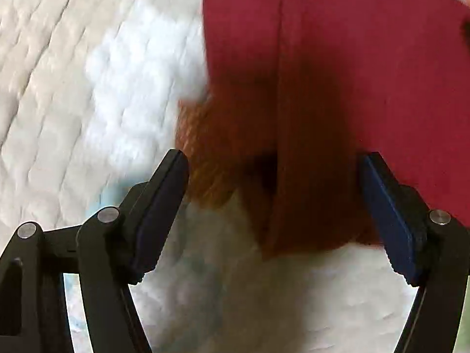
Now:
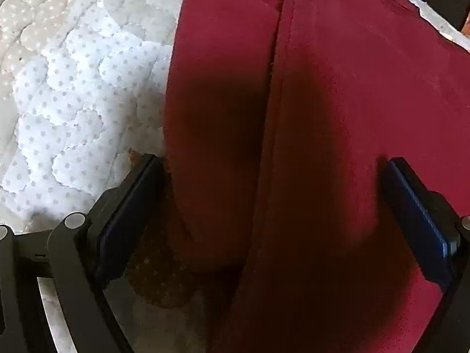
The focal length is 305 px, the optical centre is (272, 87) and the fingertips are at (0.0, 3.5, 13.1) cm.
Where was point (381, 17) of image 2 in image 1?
out of view
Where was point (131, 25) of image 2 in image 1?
[166, 12]
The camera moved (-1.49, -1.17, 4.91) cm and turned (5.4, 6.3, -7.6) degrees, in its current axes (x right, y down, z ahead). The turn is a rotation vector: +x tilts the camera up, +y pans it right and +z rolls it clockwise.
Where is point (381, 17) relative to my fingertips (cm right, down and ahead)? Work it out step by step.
Match in image 1: out of view, so can't triangulate
Depth ≈ 18.6 cm
Right of the camera ≈ 7.1 cm
Down from the camera ≈ -4.5 cm
From the fingertips = (right, down, depth) - fingertips = (7.1, -4.5, 18.6) - (0.0, 3.5, 13.1) = (7.1, -8.0, 5.5) cm
If I closed now, would that point be between the fingertips? no
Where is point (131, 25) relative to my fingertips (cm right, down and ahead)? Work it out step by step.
Match in image 1: (166, 12)
Lens distortion: too large to triangulate
Depth ≈ 14.3 cm
Right of the camera ≈ -7.3 cm
Down from the camera ≈ -3.2 cm
From the fingertips = (right, down, depth) - fingertips = (-7.3, -3.2, 14.3) - (0.0, 3.5, 13.1) = (-7.3, -6.7, 1.2) cm
If I closed now, would that point be between the fingertips? no
